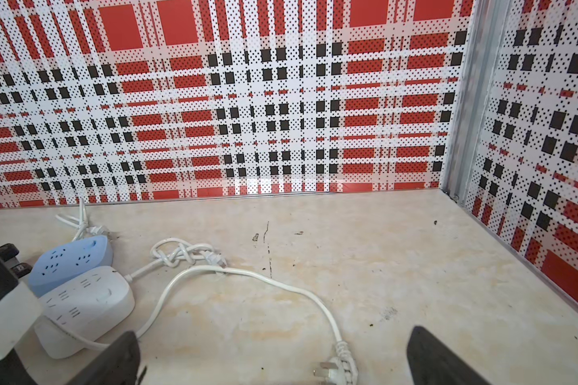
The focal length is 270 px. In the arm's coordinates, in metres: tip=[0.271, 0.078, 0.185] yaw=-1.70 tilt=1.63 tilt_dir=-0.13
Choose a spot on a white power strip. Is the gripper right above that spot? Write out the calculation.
White power strip: pixel (88, 303)
Where the gripper would land: below the picture
Gap right in the picture ≈ -0.228 m
Gap up in the picture ≈ 0.187 m
Picture right, in the arm's axes = (cos(yaw), sin(yaw)) = (cos(-1.70), sin(-1.70)) = (-0.129, -0.992)
Picture up, in the arm's axes = (-sin(yaw), cos(yaw)) = (0.992, -0.129)
Move = gap right × picture right + gap up × picture up = -0.228 × (-0.129, -0.992) + 0.187 × (0.992, -0.129) = (0.215, 0.202) m
Target = tip + move = (0.271, 0.078) + (0.215, 0.202) = (0.486, 0.280) m
Length of the move = √(0.215² + 0.202²) = 0.295 m
Lined up (within 0.02 m)? 0.295 ≥ 0.02, so no
